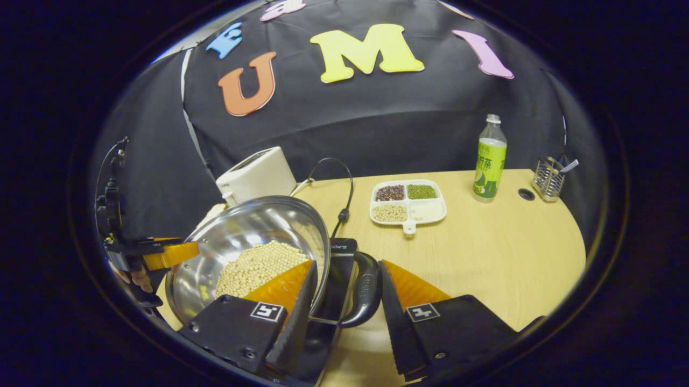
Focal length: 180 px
- nearer to lens (pixel (413, 81) / pixel (485, 238)): pixel (485, 238)
- closer one (pixel (456, 203), pixel (231, 164)): pixel (456, 203)
- depth reading for pixel (289, 216) (millimeters): 201
- distance from pixel (456, 203) to pixel (413, 81) (millimeters): 448
- pixel (206, 253) observed depth (millimeters): 189
